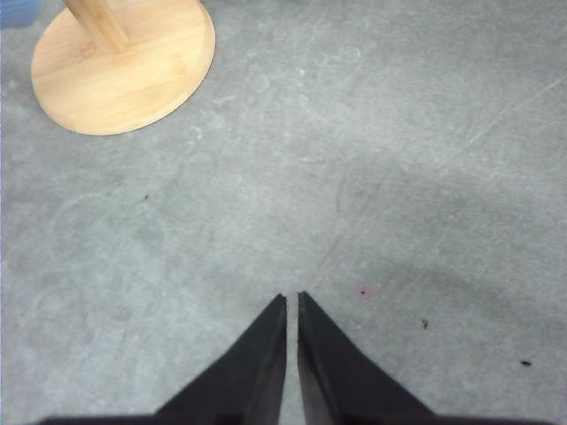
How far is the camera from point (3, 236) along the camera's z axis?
10.95 inches

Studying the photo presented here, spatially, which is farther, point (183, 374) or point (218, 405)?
point (183, 374)

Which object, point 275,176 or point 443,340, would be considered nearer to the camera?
point 443,340

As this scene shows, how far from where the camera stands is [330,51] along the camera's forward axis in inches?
11.89

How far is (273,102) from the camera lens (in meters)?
0.292

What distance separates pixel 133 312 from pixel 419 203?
188 millimetres

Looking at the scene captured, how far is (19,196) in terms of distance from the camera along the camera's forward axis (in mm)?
289

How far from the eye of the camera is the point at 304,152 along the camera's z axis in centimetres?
27.3

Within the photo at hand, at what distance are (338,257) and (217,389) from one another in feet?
0.571

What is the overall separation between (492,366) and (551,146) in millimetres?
141

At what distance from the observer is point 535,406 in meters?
0.201

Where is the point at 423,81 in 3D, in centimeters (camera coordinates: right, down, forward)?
(9.2, -9.1, 28.2)

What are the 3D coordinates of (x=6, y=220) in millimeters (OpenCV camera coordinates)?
(-200, 6, 283)

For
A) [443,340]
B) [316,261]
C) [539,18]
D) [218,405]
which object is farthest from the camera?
[539,18]

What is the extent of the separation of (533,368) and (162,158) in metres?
0.260

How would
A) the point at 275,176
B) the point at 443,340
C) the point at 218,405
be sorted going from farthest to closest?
the point at 275,176 → the point at 443,340 → the point at 218,405

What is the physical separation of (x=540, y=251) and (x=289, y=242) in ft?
0.476

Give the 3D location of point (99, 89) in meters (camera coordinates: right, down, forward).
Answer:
(-0.143, -0.091, 0.302)

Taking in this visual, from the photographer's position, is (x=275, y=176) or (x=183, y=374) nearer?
(x=183, y=374)

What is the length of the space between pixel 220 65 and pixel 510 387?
283 mm

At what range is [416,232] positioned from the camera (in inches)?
9.55

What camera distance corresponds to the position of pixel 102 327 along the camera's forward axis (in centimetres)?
24.5

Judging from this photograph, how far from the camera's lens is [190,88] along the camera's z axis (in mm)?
301
